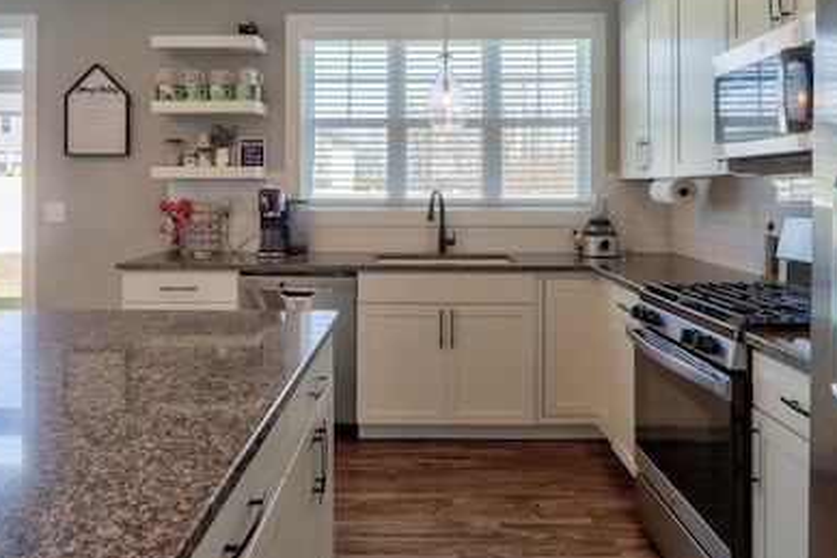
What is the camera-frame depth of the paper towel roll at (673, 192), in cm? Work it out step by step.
Edge pixels: (648, 192), (697, 192)
True size across the view: about 22.5 cm
Size in the image = 697 - 648 = 49 px
Focal length: about 640 px
Distance from the camera = focal length * true size / size in the image = 640 * 22.5 / 49 = 293.9 cm
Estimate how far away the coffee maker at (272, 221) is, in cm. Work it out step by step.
Edge pixels: (274, 187), (274, 256)
True size across the view: about 38.4 cm
Size in the image = 256 - 187 = 69 px
Distance from the camera = focal length * true size / size in the image = 640 * 38.4 / 69 = 356.2 cm
